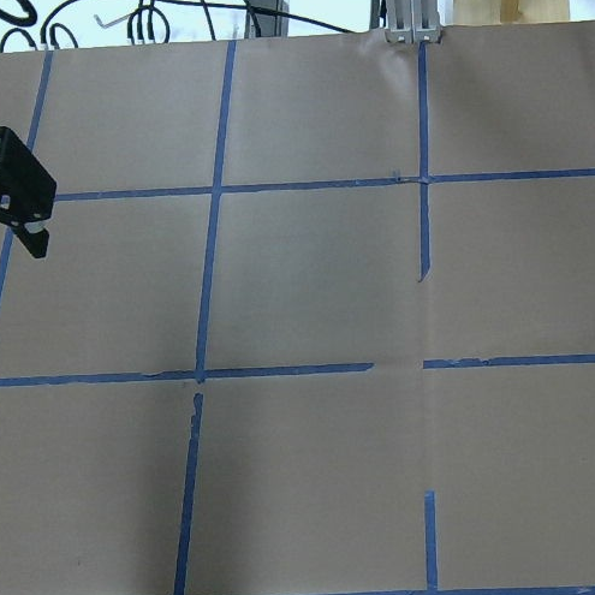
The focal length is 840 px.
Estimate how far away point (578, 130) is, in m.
1.00
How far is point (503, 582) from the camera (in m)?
0.79
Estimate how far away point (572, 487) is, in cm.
82.4
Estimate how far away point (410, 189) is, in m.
0.98
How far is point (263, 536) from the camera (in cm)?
81.9
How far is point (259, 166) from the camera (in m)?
1.00
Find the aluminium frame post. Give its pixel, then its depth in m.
(411, 9), 1.018 m
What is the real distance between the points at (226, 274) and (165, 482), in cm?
24.8
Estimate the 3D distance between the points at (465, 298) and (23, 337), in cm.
48.9
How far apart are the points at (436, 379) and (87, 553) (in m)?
0.39
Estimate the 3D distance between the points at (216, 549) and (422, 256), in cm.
38.5
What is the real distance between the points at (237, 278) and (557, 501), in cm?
42.9
